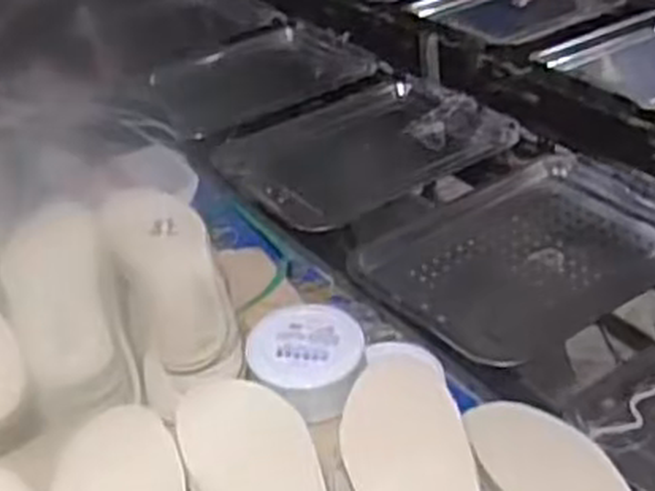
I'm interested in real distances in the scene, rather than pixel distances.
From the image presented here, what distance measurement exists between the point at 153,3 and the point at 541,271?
4.405ft

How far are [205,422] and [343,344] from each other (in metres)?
0.172

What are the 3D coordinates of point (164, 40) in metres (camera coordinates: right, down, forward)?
(-0.369, -0.465, 2.056)

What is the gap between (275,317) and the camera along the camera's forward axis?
0.815 metres

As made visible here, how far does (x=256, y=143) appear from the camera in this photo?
1.335 metres

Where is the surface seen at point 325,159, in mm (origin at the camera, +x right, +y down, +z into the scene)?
(-2, -131, 1365)

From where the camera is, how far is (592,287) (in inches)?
37.79

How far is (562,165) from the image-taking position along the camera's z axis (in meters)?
1.132

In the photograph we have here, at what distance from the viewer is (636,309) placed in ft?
6.323

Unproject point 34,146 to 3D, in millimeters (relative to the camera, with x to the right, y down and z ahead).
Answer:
(-327, -111, 1019)

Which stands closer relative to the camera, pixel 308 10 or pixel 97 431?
pixel 97 431

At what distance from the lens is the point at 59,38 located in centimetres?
136.4

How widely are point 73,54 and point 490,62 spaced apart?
645 mm

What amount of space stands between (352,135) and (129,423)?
0.776 metres

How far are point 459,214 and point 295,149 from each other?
0.358 metres

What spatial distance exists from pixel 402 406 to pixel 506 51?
1015 mm

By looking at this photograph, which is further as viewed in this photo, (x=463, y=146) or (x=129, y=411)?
(x=463, y=146)

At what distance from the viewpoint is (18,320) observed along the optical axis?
0.777 m

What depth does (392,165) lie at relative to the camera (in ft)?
4.494

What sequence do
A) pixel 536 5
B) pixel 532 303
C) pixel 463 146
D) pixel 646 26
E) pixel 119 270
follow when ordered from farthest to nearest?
1. pixel 536 5
2. pixel 646 26
3. pixel 463 146
4. pixel 532 303
5. pixel 119 270

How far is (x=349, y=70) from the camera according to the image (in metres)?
1.440

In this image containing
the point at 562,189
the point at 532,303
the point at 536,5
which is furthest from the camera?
the point at 536,5

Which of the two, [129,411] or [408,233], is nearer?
[129,411]
